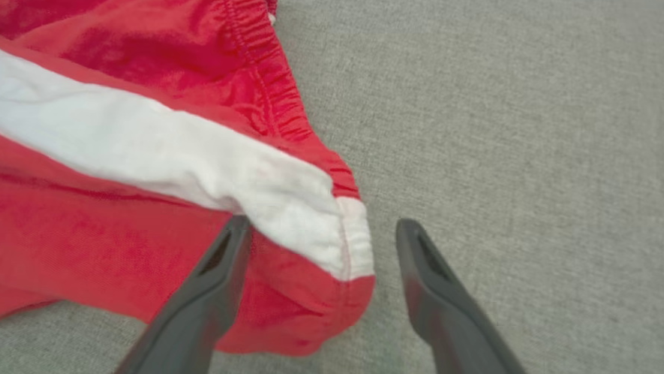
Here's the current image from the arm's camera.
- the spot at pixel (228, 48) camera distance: 6.4 inches
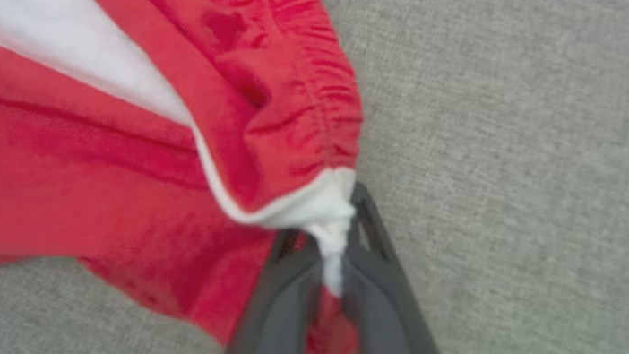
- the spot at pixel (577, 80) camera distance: 4.5 inches
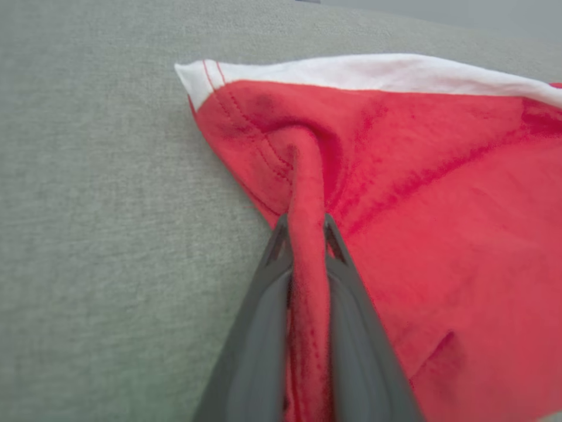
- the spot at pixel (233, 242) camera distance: 4.6 inches
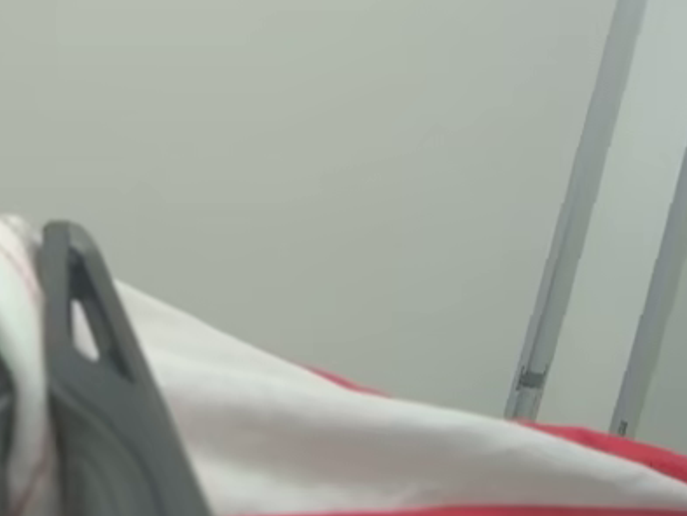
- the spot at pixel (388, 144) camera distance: 38.8 inches
